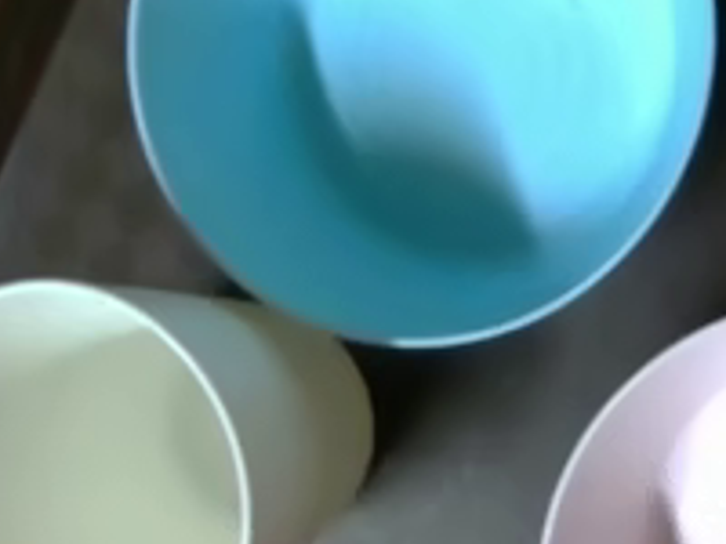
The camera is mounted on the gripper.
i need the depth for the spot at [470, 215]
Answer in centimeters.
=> 27.5
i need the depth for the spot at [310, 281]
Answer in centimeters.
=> 25.3
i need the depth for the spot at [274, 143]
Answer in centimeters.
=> 27.6
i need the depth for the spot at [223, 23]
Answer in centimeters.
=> 26.8
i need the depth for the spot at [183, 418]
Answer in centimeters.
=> 29.8
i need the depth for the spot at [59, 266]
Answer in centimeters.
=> 31.9
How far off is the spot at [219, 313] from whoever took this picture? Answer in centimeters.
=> 24.5
